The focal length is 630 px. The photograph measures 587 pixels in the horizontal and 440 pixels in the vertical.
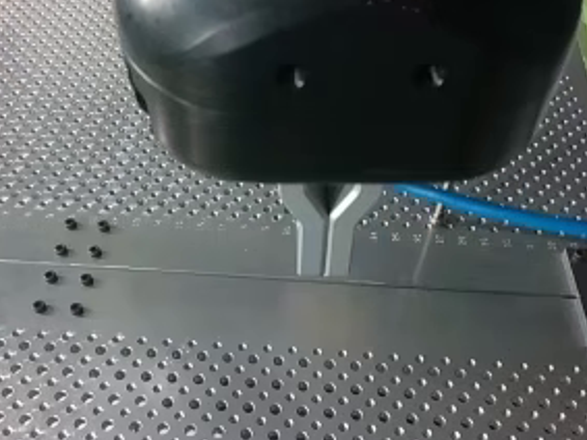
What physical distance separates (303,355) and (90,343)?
169 millimetres

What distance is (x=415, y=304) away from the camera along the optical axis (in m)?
0.531

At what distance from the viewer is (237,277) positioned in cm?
54.2

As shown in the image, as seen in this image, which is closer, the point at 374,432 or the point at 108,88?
the point at 374,432

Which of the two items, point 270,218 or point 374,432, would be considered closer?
point 374,432

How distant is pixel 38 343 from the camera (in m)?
0.491

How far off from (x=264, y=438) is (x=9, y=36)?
0.593 meters

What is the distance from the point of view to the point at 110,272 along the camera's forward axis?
540 millimetres

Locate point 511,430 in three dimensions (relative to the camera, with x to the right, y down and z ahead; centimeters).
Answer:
(15.8, 15.3, 46.1)

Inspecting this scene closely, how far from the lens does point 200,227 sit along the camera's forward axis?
1.894ft

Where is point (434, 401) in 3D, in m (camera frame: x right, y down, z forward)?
(0.106, 0.136, 0.473)

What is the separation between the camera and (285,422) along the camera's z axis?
1.504 ft

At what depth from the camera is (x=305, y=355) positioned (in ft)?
1.619

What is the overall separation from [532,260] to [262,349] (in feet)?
0.839

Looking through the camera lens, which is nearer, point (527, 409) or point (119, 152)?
point (527, 409)

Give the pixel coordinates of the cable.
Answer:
(556, 223)

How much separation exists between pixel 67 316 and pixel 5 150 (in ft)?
0.733

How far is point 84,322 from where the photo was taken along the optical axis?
505 mm
